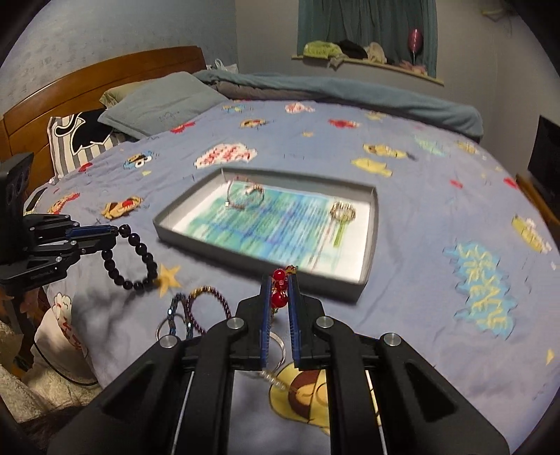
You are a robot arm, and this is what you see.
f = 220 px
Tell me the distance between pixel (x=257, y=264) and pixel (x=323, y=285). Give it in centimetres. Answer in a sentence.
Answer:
A string stretched from pixel (x=257, y=264) to pixel (x=323, y=285) would measure 7.1 centimetres.
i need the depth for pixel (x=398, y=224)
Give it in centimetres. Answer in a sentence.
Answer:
In this image, the depth of pixel (x=398, y=224) is roughly 28.8 centimetres.
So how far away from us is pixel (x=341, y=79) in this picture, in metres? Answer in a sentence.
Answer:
Along the camera's viewing axis, pixel (x=341, y=79) is 0.966 metres out.
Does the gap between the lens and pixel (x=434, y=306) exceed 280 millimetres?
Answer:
no
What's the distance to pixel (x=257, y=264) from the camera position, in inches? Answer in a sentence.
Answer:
The distance between the lens and pixel (x=257, y=264) is 8.8 inches.
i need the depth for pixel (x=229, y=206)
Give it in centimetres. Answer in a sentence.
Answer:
Pixel (x=229, y=206) is at a depth of 35.4 centimetres.
